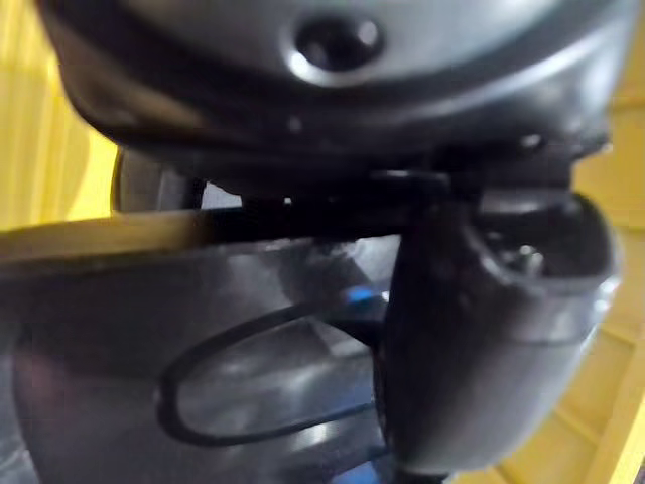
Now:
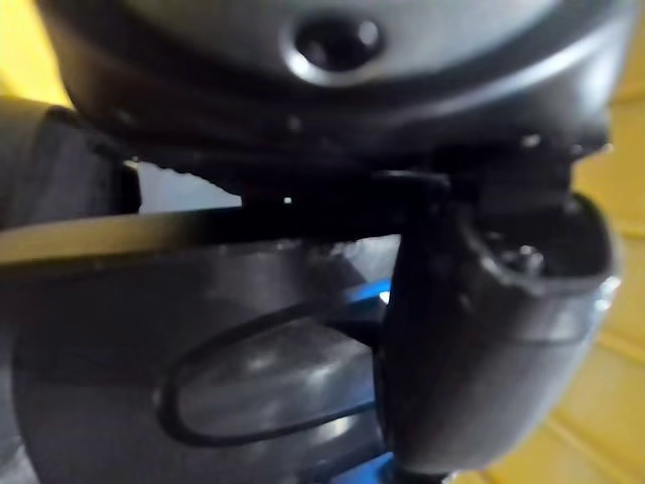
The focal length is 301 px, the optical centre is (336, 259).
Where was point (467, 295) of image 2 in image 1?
on the gripper
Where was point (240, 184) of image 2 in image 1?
on the gripper
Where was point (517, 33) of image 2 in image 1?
on the gripper
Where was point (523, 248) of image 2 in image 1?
on the gripper
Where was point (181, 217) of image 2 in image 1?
on the gripper
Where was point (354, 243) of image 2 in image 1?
moved
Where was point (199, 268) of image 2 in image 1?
on the gripper
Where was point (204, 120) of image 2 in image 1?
on the gripper
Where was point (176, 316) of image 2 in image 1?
on the gripper
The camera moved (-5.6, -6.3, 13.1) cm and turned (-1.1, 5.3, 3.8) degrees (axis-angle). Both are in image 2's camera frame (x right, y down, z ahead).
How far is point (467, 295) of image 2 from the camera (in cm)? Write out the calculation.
Same point in image 1: it moves with the camera, so can't triangulate
Estimated depth ≈ 5.1 cm
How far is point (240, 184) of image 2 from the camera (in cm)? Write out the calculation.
Same point in image 1: it moves with the camera, so can't triangulate
Estimated depth ≈ 6.5 cm
